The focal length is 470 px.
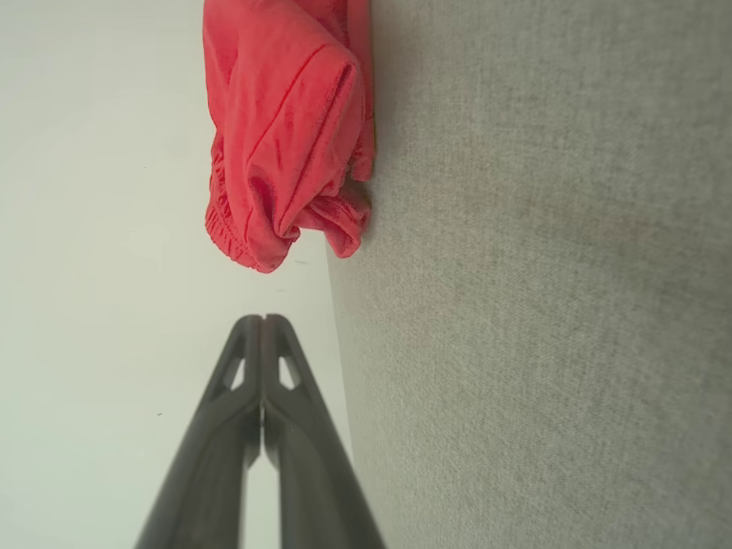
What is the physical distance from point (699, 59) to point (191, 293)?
52.6 cm

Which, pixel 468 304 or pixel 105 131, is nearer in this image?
pixel 468 304

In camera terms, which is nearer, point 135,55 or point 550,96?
point 550,96

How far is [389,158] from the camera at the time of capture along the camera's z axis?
23.0 centimetres

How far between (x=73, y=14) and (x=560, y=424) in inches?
19.65

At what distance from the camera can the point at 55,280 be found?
48.7 cm

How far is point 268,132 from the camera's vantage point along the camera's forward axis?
18.6 centimetres

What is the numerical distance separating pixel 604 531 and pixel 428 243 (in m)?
0.112

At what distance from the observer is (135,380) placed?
0.569 metres

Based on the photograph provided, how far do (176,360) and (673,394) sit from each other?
561 millimetres

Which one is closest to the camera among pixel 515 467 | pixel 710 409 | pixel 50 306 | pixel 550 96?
pixel 710 409

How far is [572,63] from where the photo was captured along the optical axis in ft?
0.411

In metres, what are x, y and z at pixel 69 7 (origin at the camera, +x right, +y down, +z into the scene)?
(-0.272, -0.250, 0.390)

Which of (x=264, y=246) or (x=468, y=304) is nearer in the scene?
(x=468, y=304)

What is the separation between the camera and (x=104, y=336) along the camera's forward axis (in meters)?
0.532

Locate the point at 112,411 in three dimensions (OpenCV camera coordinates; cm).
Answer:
(-33.7, 18.4, 58.0)

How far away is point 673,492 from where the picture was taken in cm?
11.8

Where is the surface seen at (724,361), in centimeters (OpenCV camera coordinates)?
(7.0, 1.7, 10.4)

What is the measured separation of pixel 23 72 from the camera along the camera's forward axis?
0.399 metres

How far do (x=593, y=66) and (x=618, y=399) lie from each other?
0.265 ft

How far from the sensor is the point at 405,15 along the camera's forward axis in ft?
0.646

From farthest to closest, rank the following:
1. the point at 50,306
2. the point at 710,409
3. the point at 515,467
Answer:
the point at 50,306 > the point at 515,467 > the point at 710,409

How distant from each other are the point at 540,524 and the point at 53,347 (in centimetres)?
56.5
